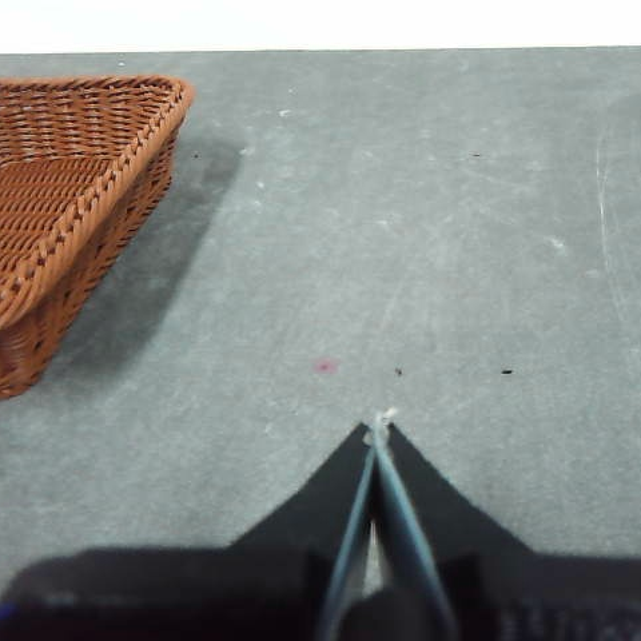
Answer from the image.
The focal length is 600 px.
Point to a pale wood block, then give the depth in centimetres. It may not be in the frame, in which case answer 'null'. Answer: null
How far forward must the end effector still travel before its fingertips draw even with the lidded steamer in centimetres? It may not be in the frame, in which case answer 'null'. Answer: null
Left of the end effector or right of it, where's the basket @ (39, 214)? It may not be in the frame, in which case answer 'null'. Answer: Left
